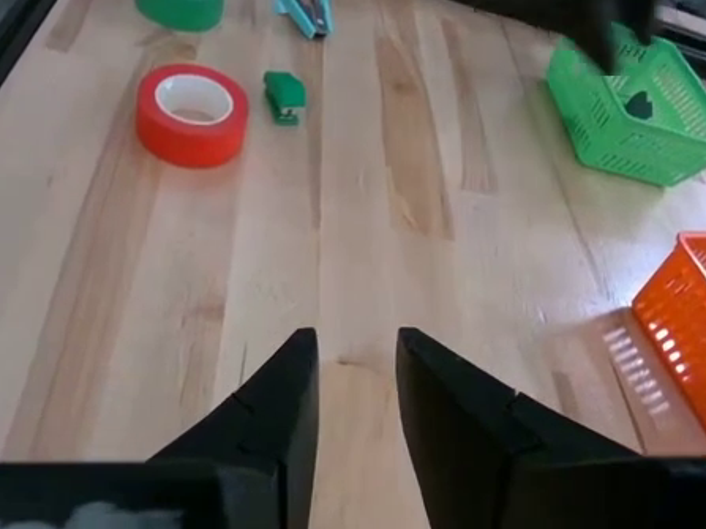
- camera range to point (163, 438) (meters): 0.197
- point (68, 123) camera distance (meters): 0.271
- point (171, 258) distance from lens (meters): 0.245
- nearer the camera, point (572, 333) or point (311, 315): point (311, 315)
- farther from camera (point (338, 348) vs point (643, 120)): point (643, 120)
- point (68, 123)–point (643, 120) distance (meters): 0.380
